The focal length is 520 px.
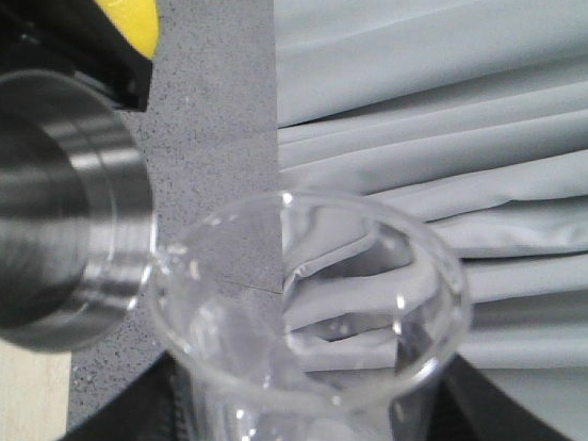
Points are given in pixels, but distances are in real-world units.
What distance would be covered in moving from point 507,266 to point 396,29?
0.974 feet

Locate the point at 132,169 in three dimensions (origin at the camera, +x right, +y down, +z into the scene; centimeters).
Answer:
(-3.2, -1.0, 10.6)

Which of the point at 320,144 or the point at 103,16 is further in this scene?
the point at 320,144

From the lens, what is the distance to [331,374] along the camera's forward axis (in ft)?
0.33

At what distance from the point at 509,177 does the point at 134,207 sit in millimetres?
466

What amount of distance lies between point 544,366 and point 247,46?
1.456ft

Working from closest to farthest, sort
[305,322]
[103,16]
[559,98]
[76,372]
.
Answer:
[305,322] → [103,16] → [76,372] → [559,98]

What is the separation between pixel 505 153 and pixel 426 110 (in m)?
0.11

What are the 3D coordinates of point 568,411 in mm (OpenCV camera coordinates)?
(266, 186, 501)

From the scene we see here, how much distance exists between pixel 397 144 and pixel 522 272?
18.1 centimetres

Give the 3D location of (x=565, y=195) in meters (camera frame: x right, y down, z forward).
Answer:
(0.259, -0.024, 0.493)

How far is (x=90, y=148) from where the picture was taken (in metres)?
0.10

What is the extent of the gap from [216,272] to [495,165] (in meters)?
0.49

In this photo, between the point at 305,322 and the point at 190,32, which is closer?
the point at 305,322

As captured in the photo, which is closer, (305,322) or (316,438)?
(316,438)

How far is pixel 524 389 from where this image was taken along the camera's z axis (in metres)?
0.52

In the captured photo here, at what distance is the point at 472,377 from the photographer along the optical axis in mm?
88

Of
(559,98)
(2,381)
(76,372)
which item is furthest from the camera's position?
(559,98)

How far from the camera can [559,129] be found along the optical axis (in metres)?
0.50

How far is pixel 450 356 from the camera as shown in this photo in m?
0.10

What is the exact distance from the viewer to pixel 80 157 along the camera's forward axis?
0.10 metres

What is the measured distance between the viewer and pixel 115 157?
106 millimetres

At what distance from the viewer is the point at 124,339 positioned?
34.6 centimetres
